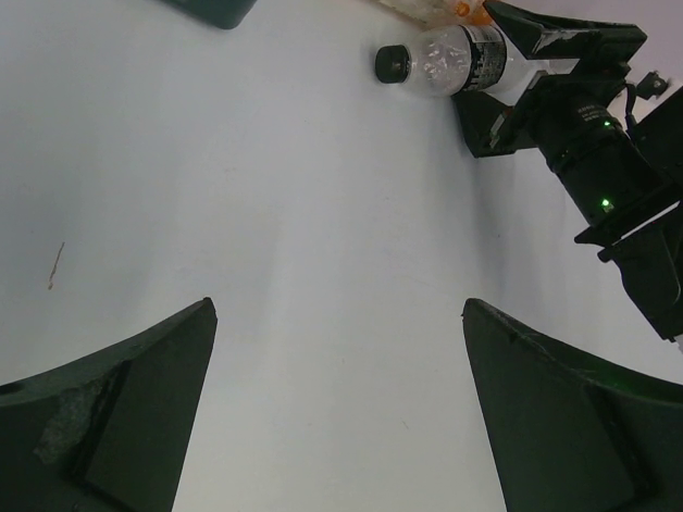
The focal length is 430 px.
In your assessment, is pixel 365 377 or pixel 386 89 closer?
pixel 365 377

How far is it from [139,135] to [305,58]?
0.149 metres

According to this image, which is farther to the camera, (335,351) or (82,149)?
(335,351)

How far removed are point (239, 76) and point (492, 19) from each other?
0.826 feet

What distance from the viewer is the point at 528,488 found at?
97 mm

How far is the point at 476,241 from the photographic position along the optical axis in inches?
16.76

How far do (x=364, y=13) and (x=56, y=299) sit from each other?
33.8 centimetres

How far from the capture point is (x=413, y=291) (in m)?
0.369

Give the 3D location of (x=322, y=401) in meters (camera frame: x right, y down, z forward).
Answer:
(-0.014, 0.105, 0.305)

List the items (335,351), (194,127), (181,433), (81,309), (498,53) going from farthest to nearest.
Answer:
(498,53)
(335,351)
(194,127)
(81,309)
(181,433)

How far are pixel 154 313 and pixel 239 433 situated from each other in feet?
0.306

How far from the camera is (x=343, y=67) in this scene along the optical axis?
36.0 centimetres

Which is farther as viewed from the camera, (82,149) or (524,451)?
(82,149)

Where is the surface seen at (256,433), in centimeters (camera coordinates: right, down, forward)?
(-5.6, 11.6, 27.6)

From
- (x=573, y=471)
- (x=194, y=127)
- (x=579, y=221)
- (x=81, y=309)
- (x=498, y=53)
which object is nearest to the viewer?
(x=573, y=471)

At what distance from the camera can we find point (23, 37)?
23.5 centimetres

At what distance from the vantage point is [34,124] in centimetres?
23.2

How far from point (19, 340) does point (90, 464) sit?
0.181 meters

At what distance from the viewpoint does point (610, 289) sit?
568mm

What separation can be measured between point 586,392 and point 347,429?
26.5 cm

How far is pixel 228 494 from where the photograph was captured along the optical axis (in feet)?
0.855

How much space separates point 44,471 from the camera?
66 millimetres

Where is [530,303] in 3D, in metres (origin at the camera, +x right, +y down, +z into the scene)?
(0.207, 0.052, 0.462)
